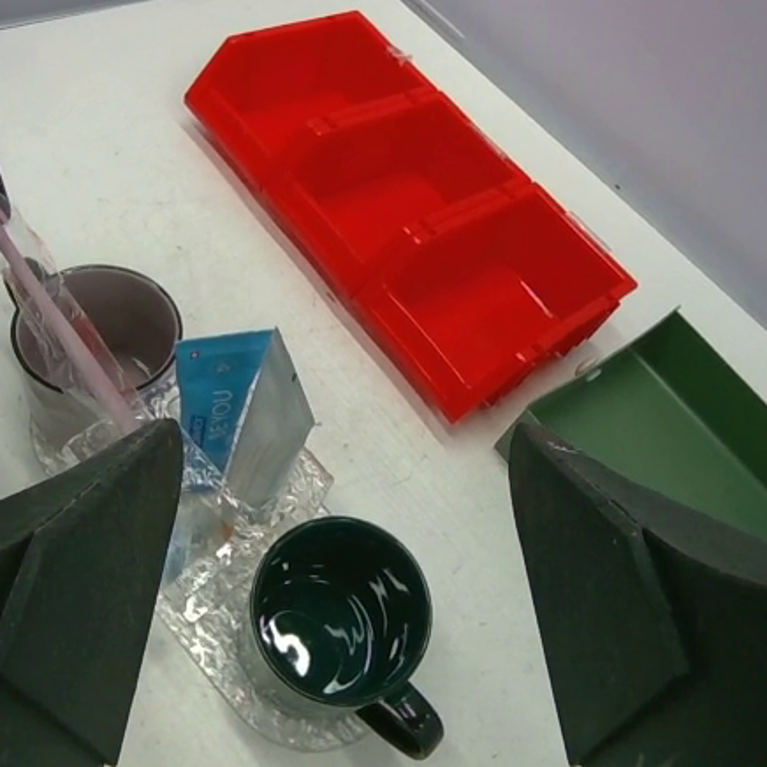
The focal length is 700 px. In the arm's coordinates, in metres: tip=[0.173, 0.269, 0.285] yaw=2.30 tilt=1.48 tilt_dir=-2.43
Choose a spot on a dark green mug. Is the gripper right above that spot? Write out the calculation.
Dark green mug: at (335, 637)
Spot straight below the gripper: (247, 645)
Gap right in the picture ≈ 0.055 m
Gap up in the picture ≈ 0.022 m
Picture right, in the arm's axes = (cos(yaw), sin(yaw)) = (cos(2.30), sin(2.30)) = (-0.666, 0.746)
Picture up, in the arm's axes = (-sin(yaw), cos(yaw)) = (-0.746, -0.666)
Move = gap right × picture right + gap up × picture up = 0.055 × (-0.666, 0.746) + 0.022 × (-0.746, -0.666) = (-0.053, 0.026) m
Goal = tip + move = (0.173, 0.269) + (-0.053, 0.026) = (0.120, 0.295) m
Length of the move = √((-0.053)² + 0.026²) = 0.059 m
Lined up (within 0.02 m)? 0.059 ≥ 0.02, so no
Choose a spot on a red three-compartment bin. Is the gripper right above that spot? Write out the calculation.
Red three-compartment bin: at (452, 255)
Spot straight below the gripper: (247, 645)
Gap right in the picture ≈ 0.136 m
Gap up in the picture ≈ 0.302 m
Picture right, in the arm's axes = (cos(yaw), sin(yaw)) = (cos(2.30), sin(2.30)) = (-0.666, 0.746)
Picture up, in the arm's axes = (-sin(yaw), cos(yaw)) = (-0.746, -0.666)
Move = gap right × picture right + gap up × picture up = 0.136 × (-0.666, 0.746) + 0.302 × (-0.746, -0.666) = (-0.316, -0.100) m
Goal = tip + move = (0.173, 0.269) + (-0.316, -0.100) = (-0.143, 0.169) m
Length of the move = √((-0.316)² + (-0.100)²) = 0.331 m
Lined up (within 0.02 m)? 0.331 ≥ 0.02, so no
